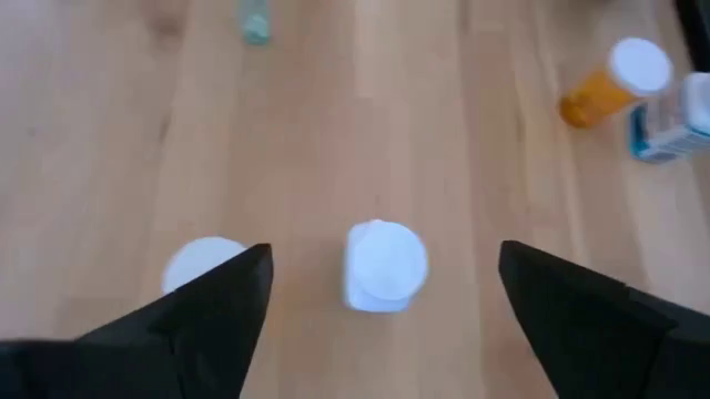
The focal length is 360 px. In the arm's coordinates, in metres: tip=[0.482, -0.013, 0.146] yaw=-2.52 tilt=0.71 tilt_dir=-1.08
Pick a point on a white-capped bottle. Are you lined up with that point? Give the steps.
White-capped bottle: pixel (386, 266)
Spot straight below the gripper: (361, 282)
Offset right in the image ≈ 0.012 m
Offset up in the image ≈ 0.008 m
Image right, in the arm's axes = (cos(yaw), sin(yaw)) = (cos(-2.52), sin(-2.52)) = (-0.813, -0.582)
Image up, in the arm's axes = (-sin(yaw), cos(yaw)) = (0.582, -0.813)
Move = offset right × image right + offset up × image up = 0.012 × (-0.813, -0.582) + 0.008 × (0.582, -0.813) = (-0.005, -0.013) m
Goal = tip + move = (0.482, -0.013) + (-0.005, -0.013) = (0.477, -0.026) m
Length of the move = √((-0.005)² + (-0.013)²) = 0.014 m
Lined up (within 0.02 m)? 0.014 < 0.02, so yes
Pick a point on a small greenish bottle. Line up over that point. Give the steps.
Small greenish bottle: pixel (255, 22)
Spot straight below the gripper: (361, 282)
Offset right in the image ≈ -0.079 m
Offset up in the image ≈ 0.211 m
Image right, in the arm's axes = (cos(yaw), sin(yaw)) = (cos(-2.52), sin(-2.52)) = (-0.813, -0.582)
Image up, in the arm's axes = (-sin(yaw), cos(yaw)) = (0.582, -0.813)
Move = offset right × image right + offset up × image up = -0.079 × (-0.813, -0.582) + 0.211 × (0.582, -0.813) = (0.187, -0.126) m
Goal = tip + move = (0.482, -0.013) + (0.187, -0.126) = (0.669, -0.139) m
Length of the move = √(0.187² + (-0.126)²) = 0.225 m
Already lined up (within 0.02 m)? 0.225 ≥ 0.02, so no
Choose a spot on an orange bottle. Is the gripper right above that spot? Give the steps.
Orange bottle: pixel (614, 82)
Spot straight below the gripper: (361, 282)
Offset right in the image ≈ 0.189 m
Offset up in the image ≈ 0.149 m
Image right, in the arm's axes = (cos(yaw), sin(yaw)) = (cos(-2.52), sin(-2.52)) = (-0.813, -0.582)
Image up, in the arm's axes = (-sin(yaw), cos(yaw)) = (0.582, -0.813)
Move = offset right × image right + offset up × image up = 0.189 × (-0.813, -0.582) + 0.149 × (0.582, -0.813) = (-0.067, -0.231) m
Goal = tip + move = (0.482, -0.013) + (-0.067, -0.231) = (0.415, -0.244) m
Length of the move = √((-0.067)² + (-0.231)²) = 0.241 m
Lined up (within 0.02 m)? 0.241 ≥ 0.02, so no
